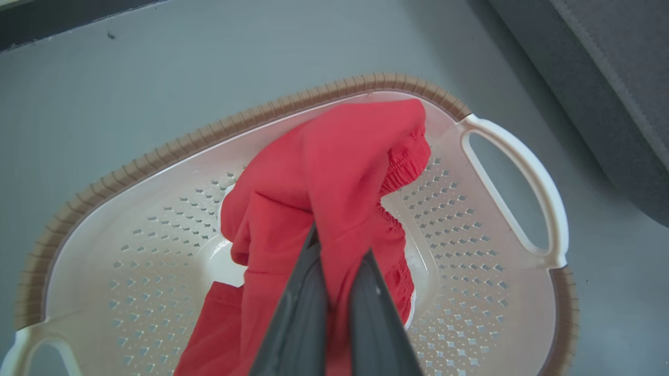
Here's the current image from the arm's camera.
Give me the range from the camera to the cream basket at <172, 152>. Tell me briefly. 163 mm from the camera.
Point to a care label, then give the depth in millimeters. This photo doesn't show any care label.
